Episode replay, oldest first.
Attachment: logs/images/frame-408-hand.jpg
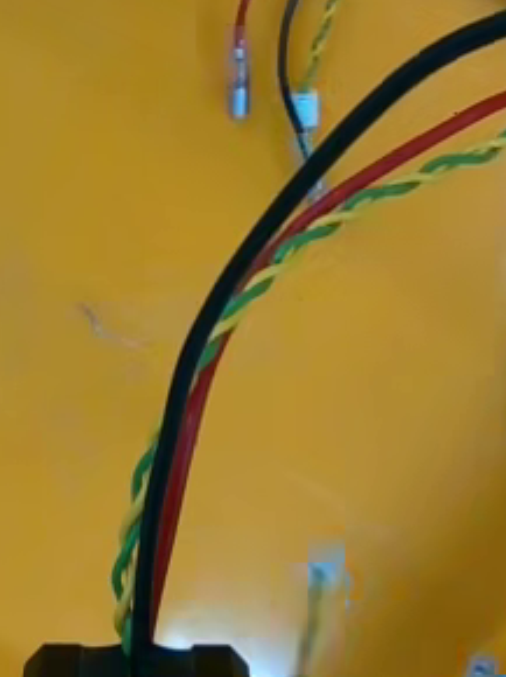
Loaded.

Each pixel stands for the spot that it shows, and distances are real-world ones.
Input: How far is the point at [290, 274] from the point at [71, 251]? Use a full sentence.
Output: The point at [290, 274] and the point at [71, 251] are 54 mm apart.
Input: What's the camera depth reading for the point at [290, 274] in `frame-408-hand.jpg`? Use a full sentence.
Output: The distance from the camera to the point at [290, 274] in `frame-408-hand.jpg` comes out to 229 mm.
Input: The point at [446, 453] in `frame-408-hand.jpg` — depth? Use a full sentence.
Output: Looking through the camera, the point at [446, 453] in `frame-408-hand.jpg` is about 251 mm away.
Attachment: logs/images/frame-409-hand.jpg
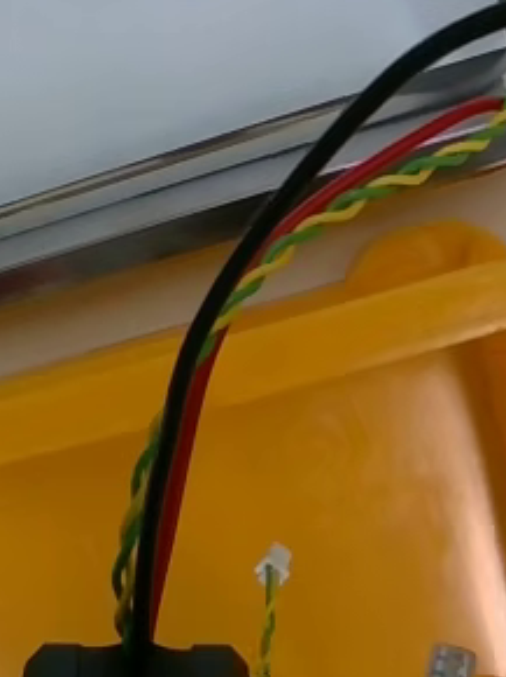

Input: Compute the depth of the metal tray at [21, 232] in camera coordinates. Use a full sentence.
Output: Seen from the camera, the metal tray at [21, 232] lies at a depth of 251 mm.
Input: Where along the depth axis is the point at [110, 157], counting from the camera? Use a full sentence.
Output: The range from the camera to the point at [110, 157] is 255 mm.
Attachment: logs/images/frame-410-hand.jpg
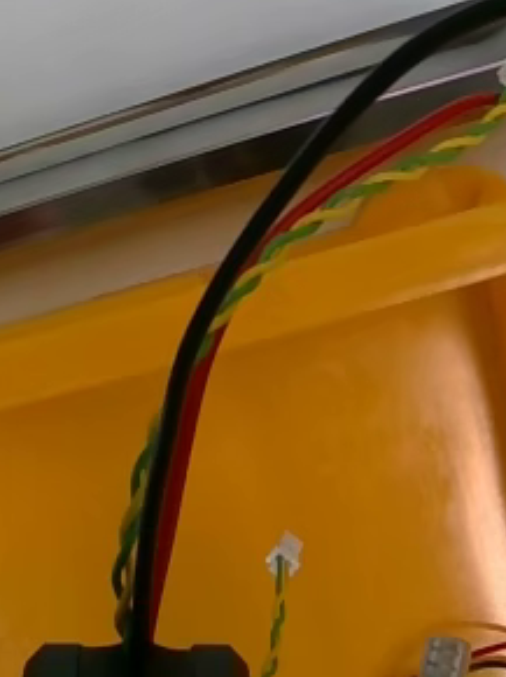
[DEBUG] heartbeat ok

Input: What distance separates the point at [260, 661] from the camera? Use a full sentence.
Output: The range from the camera to the point at [260, 661] is 324 mm.
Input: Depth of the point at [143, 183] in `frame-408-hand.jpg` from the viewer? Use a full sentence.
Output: The estimated depth of the point at [143, 183] in `frame-408-hand.jpg` from the camera is 218 mm.
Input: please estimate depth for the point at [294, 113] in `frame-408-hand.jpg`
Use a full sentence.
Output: Relative to the camera, the point at [294, 113] in `frame-408-hand.jpg` sits at a depth of 209 mm.
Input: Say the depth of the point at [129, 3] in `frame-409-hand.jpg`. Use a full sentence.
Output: The point at [129, 3] in `frame-409-hand.jpg` lies at roughly 240 mm from the camera.
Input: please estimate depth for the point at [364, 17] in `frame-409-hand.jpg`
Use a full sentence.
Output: The range from the camera to the point at [364, 17] in `frame-409-hand.jpg` is 244 mm.
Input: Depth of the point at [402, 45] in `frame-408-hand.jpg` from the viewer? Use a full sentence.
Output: Measured from the camera, the point at [402, 45] in `frame-408-hand.jpg` is 210 mm away.
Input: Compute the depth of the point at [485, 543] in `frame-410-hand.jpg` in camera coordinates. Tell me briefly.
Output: The depth of the point at [485, 543] in `frame-410-hand.jpg` is 309 mm.
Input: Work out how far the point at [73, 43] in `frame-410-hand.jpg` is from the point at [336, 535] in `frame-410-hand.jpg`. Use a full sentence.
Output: The segment joining the point at [73, 43] in `frame-410-hand.jpg` and the point at [336, 535] in `frame-410-hand.jpg` has a length of 173 mm.
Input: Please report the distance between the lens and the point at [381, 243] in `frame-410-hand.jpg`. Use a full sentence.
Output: In camera coordinates, the point at [381, 243] in `frame-410-hand.jpg` has a depth of 200 mm.
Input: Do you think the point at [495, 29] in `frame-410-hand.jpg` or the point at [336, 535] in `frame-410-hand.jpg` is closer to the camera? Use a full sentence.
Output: Looking at the point at [495, 29] in `frame-410-hand.jpg` and the point at [336, 535] in `frame-410-hand.jpg`, what sits nearer the lens is the point at [495, 29] in `frame-410-hand.jpg`.
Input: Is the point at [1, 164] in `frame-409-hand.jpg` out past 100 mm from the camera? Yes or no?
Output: Yes
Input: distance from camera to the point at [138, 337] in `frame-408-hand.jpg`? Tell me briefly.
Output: The depth of the point at [138, 337] in `frame-408-hand.jpg` is 233 mm.
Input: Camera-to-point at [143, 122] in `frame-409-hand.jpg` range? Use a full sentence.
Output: The camera depth at the point at [143, 122] in `frame-409-hand.jpg` is 251 mm.
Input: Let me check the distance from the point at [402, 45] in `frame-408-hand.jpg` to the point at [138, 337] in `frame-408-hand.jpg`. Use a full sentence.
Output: A string stretched from the point at [402, 45] in `frame-408-hand.jpg` to the point at [138, 337] in `frame-408-hand.jpg` would measure 95 mm.
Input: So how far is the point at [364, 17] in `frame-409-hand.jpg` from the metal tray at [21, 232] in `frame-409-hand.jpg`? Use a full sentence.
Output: The segment joining the point at [364, 17] in `frame-409-hand.jpg` and the metal tray at [21, 232] in `frame-409-hand.jpg` has a length of 110 mm.
